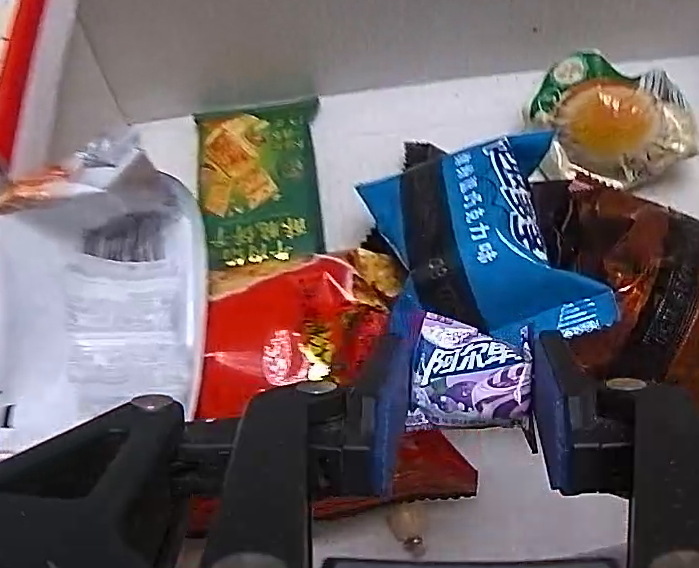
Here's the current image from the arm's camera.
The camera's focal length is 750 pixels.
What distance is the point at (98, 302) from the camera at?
roughly 7.4in

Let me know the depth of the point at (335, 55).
roughly 11.4in

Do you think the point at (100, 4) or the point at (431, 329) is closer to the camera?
the point at (431, 329)

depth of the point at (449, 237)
roughly 8.0in

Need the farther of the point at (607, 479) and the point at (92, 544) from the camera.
the point at (607, 479)

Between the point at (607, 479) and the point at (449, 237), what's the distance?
roughly 4.5in

